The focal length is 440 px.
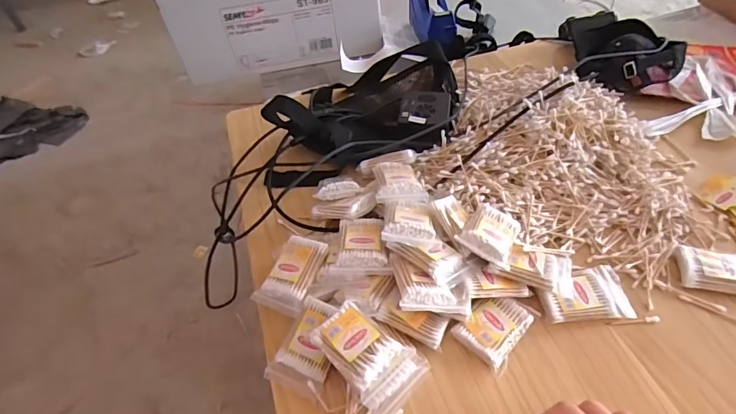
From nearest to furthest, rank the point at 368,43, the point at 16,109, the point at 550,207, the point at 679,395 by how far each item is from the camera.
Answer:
the point at 679,395
the point at 550,207
the point at 368,43
the point at 16,109

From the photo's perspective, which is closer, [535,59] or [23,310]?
[535,59]

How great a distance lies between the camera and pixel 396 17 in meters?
1.086

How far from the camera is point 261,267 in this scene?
55.5 centimetres

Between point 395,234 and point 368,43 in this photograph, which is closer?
point 395,234

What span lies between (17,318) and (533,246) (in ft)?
4.298

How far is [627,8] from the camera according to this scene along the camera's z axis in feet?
6.291

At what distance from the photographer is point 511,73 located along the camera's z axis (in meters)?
0.782

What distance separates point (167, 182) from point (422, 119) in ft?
3.476

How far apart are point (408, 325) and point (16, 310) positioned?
121.8 cm

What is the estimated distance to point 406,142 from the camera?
650 millimetres

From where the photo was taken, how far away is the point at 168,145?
1.535 m

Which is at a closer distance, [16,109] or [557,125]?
[557,125]

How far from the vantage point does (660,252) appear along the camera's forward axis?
0.519 metres

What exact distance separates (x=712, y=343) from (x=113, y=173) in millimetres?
1585

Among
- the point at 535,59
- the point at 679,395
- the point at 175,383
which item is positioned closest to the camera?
the point at 679,395

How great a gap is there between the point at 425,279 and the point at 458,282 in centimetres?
3.8

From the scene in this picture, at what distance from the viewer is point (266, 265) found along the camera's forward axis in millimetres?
555

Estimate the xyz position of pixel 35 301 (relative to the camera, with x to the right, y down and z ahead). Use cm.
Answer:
(-88.0, 24.9, 122.6)

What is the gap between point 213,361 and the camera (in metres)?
1.046

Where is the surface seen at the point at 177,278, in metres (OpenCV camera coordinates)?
(-0.499, 0.187, 1.197)

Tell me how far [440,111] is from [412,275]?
0.293 metres

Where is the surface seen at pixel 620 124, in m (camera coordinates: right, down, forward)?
(0.349, -0.114, 0.596)
